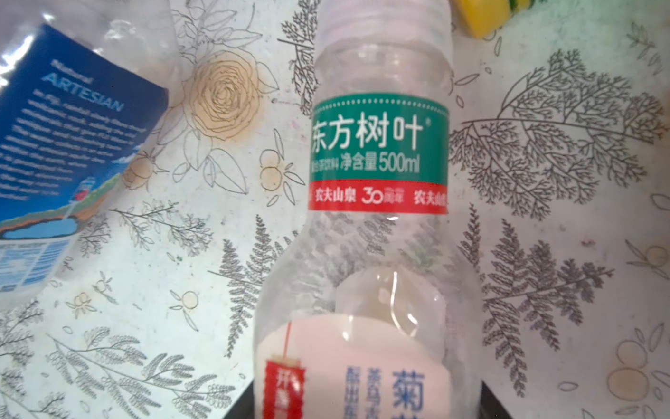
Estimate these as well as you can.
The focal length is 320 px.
**From the camera, how far is the point at [490, 133] in mm? Roughly is fine.**
118 mm.

**how far away is the point at [190, 362] from the camera in this shot
Use mm. Roughly is fine.**
158 mm.

**Not the pixel distance, the real one: how far is the point at [523, 387] from the point at [212, 228] in mm? Roughly is fine.**
144 mm.

**quick check: the point at [531, 268] or the point at [241, 319] closer to cam?**
The point at [531, 268].

**what's the real distance the point at [542, 304] to the point at [190, 362]
Use mm. Roughly is fine.**
155 mm.

